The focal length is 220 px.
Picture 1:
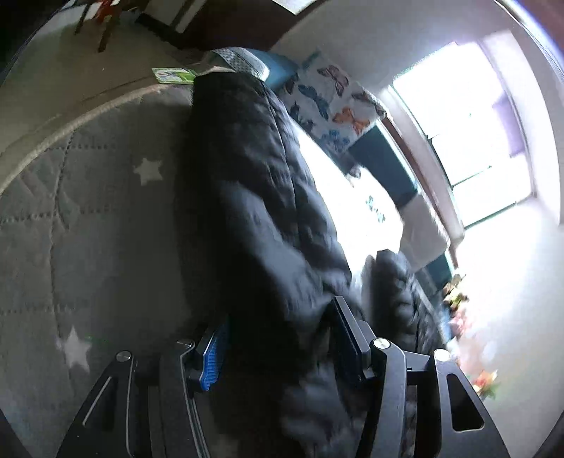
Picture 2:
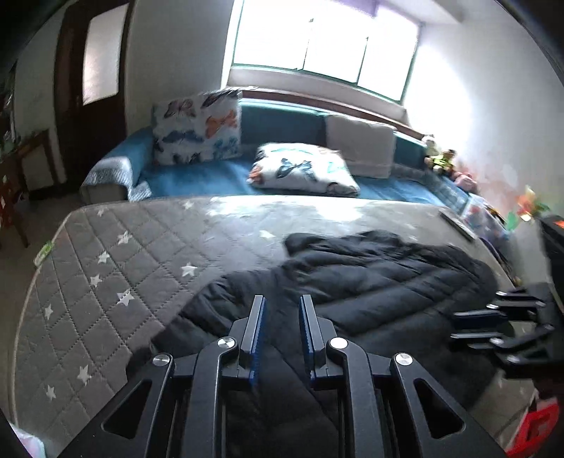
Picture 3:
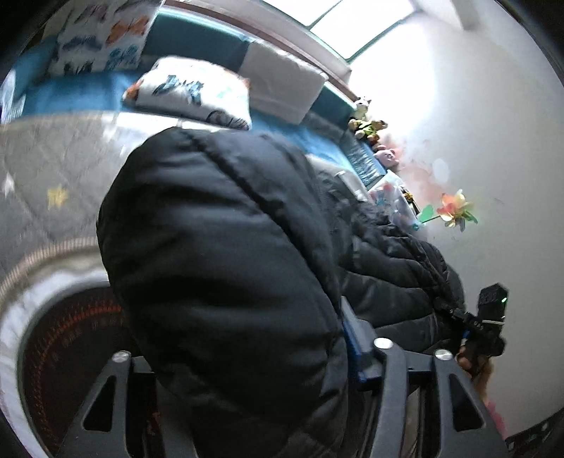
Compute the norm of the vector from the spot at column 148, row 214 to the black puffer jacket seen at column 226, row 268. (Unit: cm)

3.5

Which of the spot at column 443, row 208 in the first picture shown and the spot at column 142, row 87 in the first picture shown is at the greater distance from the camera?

spot at column 443, row 208 in the first picture shown

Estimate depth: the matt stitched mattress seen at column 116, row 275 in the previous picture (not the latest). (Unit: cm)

26.8

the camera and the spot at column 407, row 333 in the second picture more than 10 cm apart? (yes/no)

Yes

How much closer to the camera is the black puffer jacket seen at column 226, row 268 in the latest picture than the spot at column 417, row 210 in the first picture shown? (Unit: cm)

147.3

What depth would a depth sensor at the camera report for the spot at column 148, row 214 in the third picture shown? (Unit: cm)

6.7

